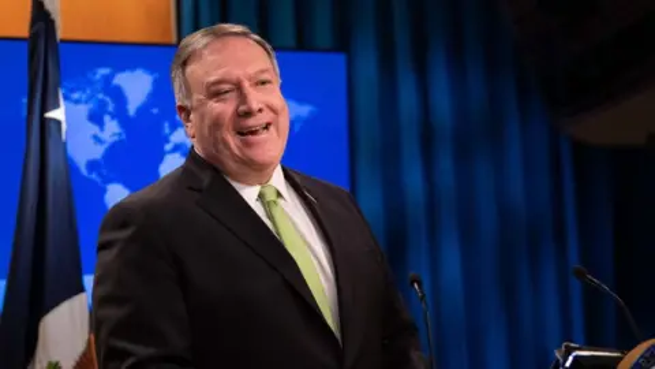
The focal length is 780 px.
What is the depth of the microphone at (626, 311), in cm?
283.8
